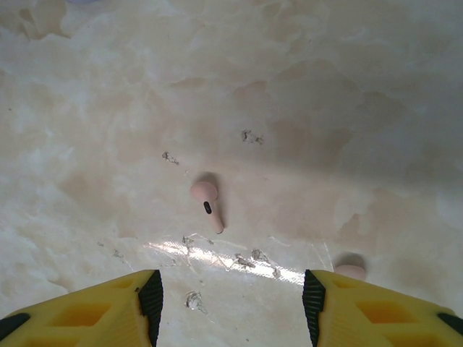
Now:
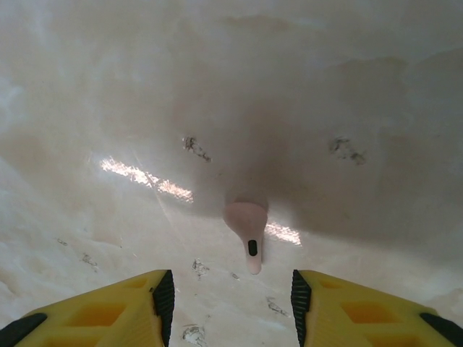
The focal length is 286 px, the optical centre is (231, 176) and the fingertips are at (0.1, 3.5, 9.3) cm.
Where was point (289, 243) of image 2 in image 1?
[236, 206]
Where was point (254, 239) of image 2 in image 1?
[207, 201]
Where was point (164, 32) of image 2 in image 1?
[143, 98]
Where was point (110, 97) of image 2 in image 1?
[120, 141]
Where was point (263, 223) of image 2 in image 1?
[215, 194]
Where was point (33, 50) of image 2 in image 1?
[79, 125]
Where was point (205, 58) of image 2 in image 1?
[165, 106]
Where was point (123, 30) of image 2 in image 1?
[122, 103]
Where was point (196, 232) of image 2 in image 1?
[180, 215]
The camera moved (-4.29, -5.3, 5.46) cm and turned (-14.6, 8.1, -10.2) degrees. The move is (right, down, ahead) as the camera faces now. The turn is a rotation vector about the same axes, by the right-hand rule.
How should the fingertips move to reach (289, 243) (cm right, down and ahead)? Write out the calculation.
In image 1: (236, 206)
Lens distortion: small
Corrected for the turn = (236, 206) rotated by (14.6, -8.1, 10.2) degrees = (196, 130)
Shift in y = 130 − 243 = -113 px
Pixels from centre = 130 − 176 = -46 px
Depth = (focal length × move down − pixels from centre × move ahead) / shift = (286 × (-5.3) − (-46) × 5.46) / (-113) = (-1515.8 − (-251.16)) / (-113) = -1264.64 / (-113) = 11.2 cm
Right of the camera = (x − centre x) × depth / focal length = (289 − 231) × 11.2 / 286 = 2.3 cm
Down from the camera = (y − centre y) × depth / focal length = (243 − 176) × 11.2 / 286 = 2.6 cm
Offset = (right, down, depth) − fingertips = (2.3, 2.6, 11.2) − (0.1, 3.5, 9.3) = (2.2, -0.9, 1.9) cm
Between the fingers? no
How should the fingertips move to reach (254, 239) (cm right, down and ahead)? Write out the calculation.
In image 1: (207, 201)
Lens distortion: small
Corrected for the turn = (207, 201) rotated by (14.6, -8.1, 10.2) degrees = (167, 119)
Shift in y = 119 − 239 = -120 px
Pixels from centre = 119 − 176 = -57 px
Depth = (focal length × move down − pixels from centre × move ahead) / shift = (286 × (-5.3) − (-57) × 5.46) / (-120) = (-1515.8 − (-311.22)) / (-120) = -1204.58 / (-120) = 10.0 cm
Right of the camera = (x − centre x) × depth / focal length = (254 − 231) × 10.0 / 286 = 0.8 cm
Down from the camera = (y − centre y) × depth / focal length = (239 − 176) × 10.0 / 286 = 2.2 cm
Offset = (right, down, depth) − fingertips = (0.8, 2.2, 10.0) − (0.1, 3.5, 9.3) = (0.7, -1.3, 0.7) cm
Between the fingers? maybe
